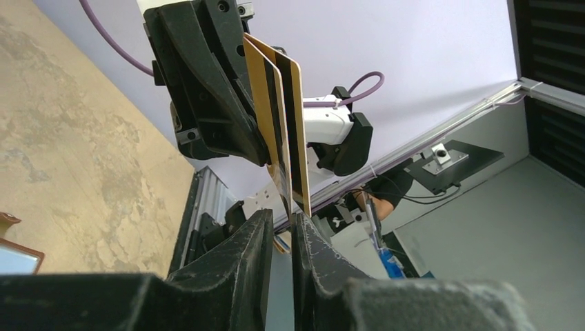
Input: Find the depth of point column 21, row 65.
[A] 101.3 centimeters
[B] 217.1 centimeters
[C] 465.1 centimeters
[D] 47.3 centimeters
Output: [D] 47.3 centimeters
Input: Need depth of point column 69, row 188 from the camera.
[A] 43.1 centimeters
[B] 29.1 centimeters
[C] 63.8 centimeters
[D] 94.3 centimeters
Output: [A] 43.1 centimeters
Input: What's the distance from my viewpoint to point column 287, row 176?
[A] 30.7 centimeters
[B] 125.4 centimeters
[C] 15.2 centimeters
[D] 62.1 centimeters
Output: [C] 15.2 centimeters
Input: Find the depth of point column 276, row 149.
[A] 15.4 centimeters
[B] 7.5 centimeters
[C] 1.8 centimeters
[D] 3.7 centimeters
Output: [A] 15.4 centimeters
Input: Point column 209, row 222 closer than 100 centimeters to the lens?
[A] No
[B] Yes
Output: [B] Yes
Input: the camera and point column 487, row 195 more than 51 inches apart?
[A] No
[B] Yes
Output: [B] Yes
